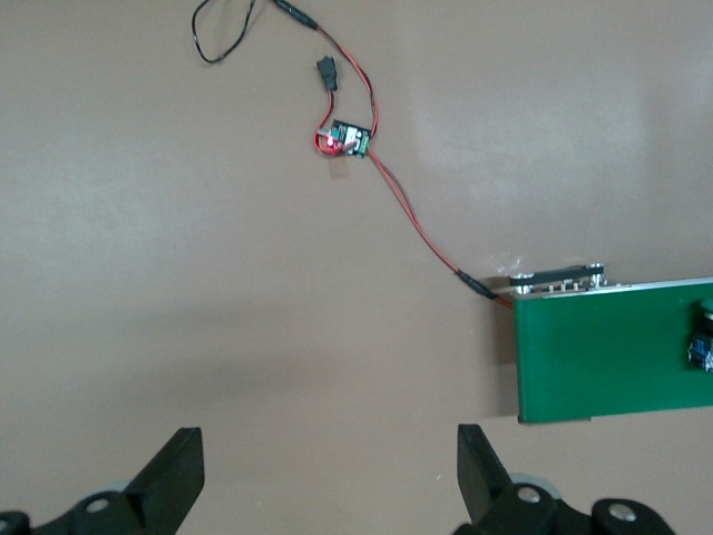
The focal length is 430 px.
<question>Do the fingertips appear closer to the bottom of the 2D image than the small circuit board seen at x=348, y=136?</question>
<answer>Yes.</answer>
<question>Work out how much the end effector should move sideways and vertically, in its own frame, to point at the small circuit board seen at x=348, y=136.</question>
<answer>Left by 0.2 inches, up by 7.7 inches.</answer>
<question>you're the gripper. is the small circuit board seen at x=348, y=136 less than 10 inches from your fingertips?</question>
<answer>No.</answer>
